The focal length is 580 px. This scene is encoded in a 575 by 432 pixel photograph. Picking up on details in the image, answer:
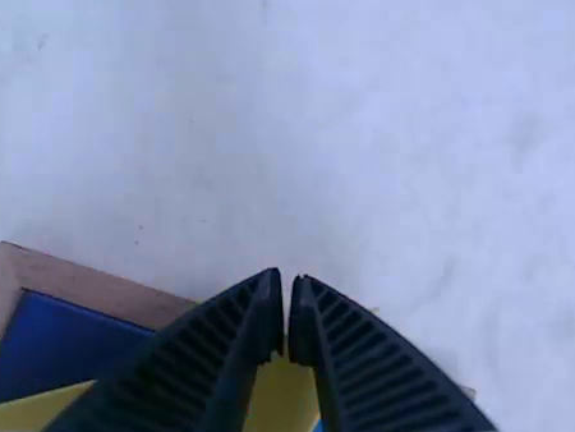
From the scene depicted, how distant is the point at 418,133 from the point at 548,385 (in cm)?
7.8

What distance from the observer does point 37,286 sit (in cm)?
16.0

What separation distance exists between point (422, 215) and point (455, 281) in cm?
2.1

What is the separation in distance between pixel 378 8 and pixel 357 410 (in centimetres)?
13.9

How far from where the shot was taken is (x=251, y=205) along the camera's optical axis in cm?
16.8

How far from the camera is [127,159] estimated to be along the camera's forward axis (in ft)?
0.564

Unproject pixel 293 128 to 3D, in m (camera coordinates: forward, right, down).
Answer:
(0.175, 0.002, -0.027)

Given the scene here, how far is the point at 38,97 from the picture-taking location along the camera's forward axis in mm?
177

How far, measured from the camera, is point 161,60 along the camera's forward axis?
18.0cm

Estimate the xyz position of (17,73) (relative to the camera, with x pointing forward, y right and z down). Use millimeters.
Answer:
(179, -84, -44)

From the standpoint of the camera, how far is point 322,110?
0.578ft

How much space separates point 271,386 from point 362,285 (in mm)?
43

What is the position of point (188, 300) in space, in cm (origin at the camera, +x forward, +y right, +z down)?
(15.8, -2.7, 2.3)

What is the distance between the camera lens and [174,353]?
0.101 metres

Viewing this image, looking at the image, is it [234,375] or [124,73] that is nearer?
[234,375]

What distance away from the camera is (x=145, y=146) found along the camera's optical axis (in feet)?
0.567

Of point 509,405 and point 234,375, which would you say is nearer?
point 234,375

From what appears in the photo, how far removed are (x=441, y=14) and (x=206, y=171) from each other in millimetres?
92

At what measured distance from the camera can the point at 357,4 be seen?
0.186 m

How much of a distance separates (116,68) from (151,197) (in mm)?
44
